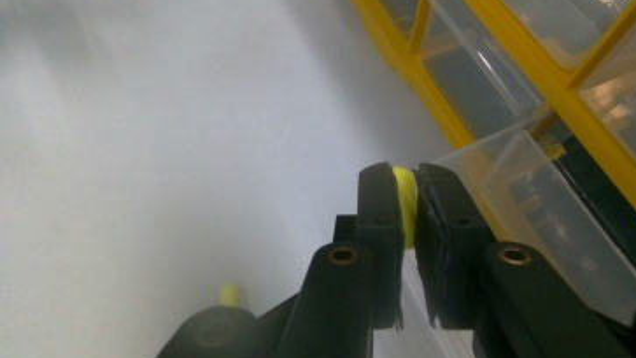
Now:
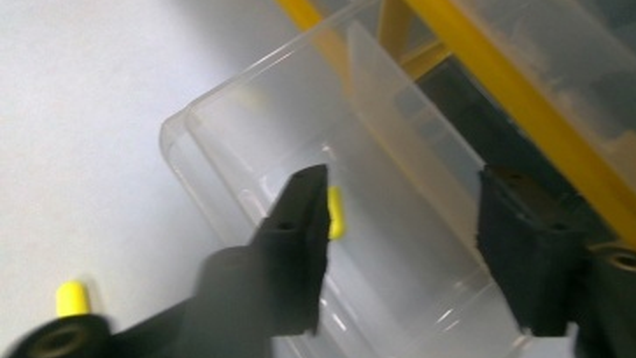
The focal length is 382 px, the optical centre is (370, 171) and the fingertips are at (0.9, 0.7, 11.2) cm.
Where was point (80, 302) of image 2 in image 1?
[234, 298]
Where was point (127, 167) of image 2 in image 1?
[282, 200]
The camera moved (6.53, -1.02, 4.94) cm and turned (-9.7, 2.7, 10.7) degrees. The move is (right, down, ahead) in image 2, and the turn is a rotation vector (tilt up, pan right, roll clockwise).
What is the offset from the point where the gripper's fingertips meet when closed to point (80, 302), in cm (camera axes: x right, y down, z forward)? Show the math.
Match in image 1: (234, 298)
Lens distortion: small
Without the rotation = (234, 298) rotated by (9.7, -2.7, -10.7) degrees = (240, 255)
Disparity in x = 240 − 80 = 160 px
Pixels from centre = 240 − 370 = -130 px
Depth = (focal length × move right − pixels from centre × move ahead) ÷ disparity = (382 × 6.53 − (-130) × 4.94) ÷ 160 = (2494.46 − (-642.2)) ÷ 160 = 3136.66 ÷ 160 = 19.6 cm
Right of the camera ≈ -15.1 cm
Down from the camera ≈ 6.8 cm
Offset = (right, down, depth) − fingertips = (-15.1, 6.8, 19.6) − (0.9, 0.7, 11.2) = (-16.0, 6.1, 8.4) cm
Would the fingertips close on that exact spot? no
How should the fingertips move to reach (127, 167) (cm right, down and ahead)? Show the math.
Match in image 1: (282, 200)
Lens distortion: small
Without the rotation = (282, 200) rotated by (9.7, -2.7, -10.7) degrees = (264, 153)
Disparity in x = 264 − 127 = 137 px
Pixels from centre = 264 − 370 = -106 px
Depth = (focal length × move right − pixels from centre × move ahead) ÷ disparity = (382 × 6.53 − (-106) × 4.94) ÷ 137 = (2494.46 − (-523.64)) ÷ 137 = 3018.1 ÷ 137 = 22.0 cm
Right of the camera ≈ -14.2 cm
Down from the camera ≈ -0.2 cm
Offset = (right, down, depth) − fingertips = (-14.2, -0.2, 22.0) − (0.9, 0.7, 11.2) = (-15.1, -0.9, 10.8) cm
Would the fingertips close on that exact spot? no
